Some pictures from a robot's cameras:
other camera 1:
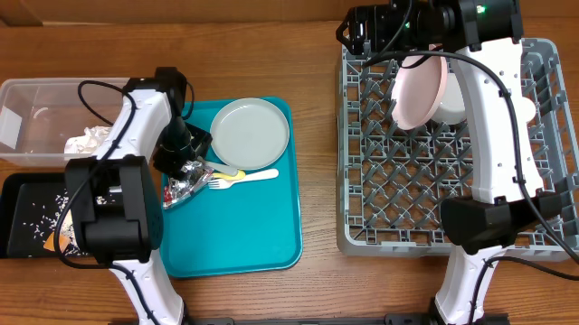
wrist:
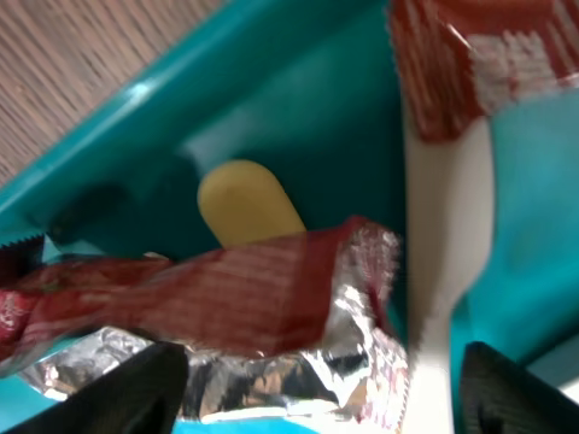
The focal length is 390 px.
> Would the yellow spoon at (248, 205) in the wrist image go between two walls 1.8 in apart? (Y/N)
Y.
